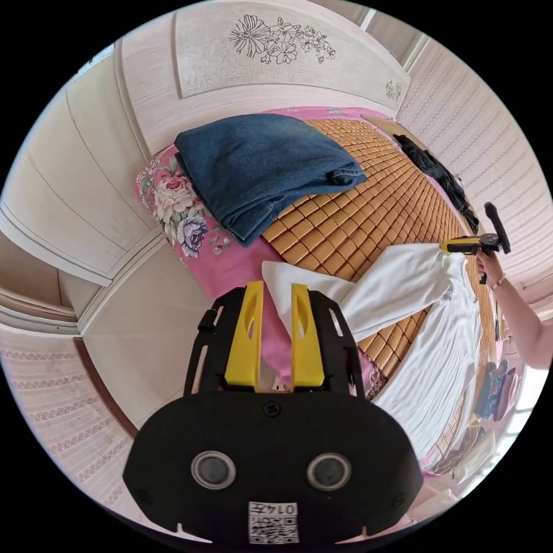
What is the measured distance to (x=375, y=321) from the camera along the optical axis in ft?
0.710

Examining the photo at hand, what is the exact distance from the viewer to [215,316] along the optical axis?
88 millimetres

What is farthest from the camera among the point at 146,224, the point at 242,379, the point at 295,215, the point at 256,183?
the point at 146,224

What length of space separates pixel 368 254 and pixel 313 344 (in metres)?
0.238

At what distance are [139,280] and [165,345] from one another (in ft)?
1.199

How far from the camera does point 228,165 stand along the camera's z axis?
196mm

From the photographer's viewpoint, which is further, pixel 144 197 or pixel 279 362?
pixel 144 197

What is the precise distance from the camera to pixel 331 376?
0.062 meters

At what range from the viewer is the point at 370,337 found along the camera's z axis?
0.217 m

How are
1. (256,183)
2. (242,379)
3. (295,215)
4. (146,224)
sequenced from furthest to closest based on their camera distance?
(146,224)
(295,215)
(256,183)
(242,379)

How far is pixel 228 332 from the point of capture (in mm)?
80

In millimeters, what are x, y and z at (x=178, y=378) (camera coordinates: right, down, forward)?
(-461, 438, 589)

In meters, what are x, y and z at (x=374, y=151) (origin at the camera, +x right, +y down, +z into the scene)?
(0.323, -0.441, 0.380)

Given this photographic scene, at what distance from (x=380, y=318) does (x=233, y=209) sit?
261 mm

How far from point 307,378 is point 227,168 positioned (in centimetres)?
26.1

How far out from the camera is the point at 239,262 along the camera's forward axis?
21.9 cm

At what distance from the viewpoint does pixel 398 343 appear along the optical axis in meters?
0.220

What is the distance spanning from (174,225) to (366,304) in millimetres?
332

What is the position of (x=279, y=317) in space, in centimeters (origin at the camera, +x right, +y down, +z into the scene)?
(0.1, 4.5, 21.0)

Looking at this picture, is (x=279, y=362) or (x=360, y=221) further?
(x=360, y=221)

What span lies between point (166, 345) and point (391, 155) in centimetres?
124.7

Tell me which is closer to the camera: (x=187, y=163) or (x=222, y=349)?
(x=222, y=349)

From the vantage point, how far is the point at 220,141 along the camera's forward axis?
7.85 inches
